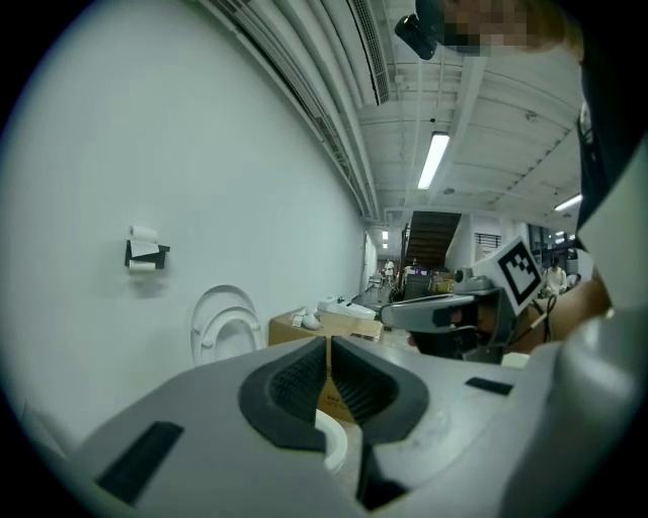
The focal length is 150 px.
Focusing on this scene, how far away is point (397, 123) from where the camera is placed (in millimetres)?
1404

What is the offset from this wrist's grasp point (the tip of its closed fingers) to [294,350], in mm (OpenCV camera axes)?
(-28, 3, -25)

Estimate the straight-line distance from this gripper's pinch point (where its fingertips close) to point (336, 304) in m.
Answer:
1.906

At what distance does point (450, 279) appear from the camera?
2.790 m

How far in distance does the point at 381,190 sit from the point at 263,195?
114.18 inches

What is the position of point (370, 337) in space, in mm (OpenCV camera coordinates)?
(297, 539, 973)

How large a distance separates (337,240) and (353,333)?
162.6cm

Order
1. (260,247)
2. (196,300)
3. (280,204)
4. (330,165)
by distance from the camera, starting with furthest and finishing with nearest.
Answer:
(330,165) > (280,204) > (260,247) > (196,300)

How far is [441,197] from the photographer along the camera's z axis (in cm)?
272.8

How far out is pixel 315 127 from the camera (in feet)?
4.214

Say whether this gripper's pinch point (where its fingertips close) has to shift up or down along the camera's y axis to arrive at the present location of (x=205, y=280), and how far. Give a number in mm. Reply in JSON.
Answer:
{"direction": "down", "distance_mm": 53}

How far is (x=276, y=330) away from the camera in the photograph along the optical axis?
1.076m

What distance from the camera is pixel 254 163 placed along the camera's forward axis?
85.3cm

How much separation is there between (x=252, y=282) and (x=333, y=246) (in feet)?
4.845

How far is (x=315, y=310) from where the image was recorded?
1.312 meters

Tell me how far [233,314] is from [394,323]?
24.84 inches

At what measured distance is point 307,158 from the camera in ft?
4.628

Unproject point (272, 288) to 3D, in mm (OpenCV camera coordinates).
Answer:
(-424, 228, 1144)

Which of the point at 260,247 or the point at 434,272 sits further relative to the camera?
the point at 434,272

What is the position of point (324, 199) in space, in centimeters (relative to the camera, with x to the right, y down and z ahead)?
(-3.4, -76.4, 186.3)

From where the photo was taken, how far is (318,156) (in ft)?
5.297

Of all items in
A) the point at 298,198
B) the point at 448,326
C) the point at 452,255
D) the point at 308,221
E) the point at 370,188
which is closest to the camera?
the point at 448,326

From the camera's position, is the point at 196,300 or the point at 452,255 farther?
the point at 452,255

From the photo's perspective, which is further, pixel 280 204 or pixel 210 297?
pixel 280 204

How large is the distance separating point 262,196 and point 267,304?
30.93 inches

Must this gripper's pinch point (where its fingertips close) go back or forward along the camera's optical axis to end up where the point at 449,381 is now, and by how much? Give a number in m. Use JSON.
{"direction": "back", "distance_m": 0.065}

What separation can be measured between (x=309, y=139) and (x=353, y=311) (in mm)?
2395
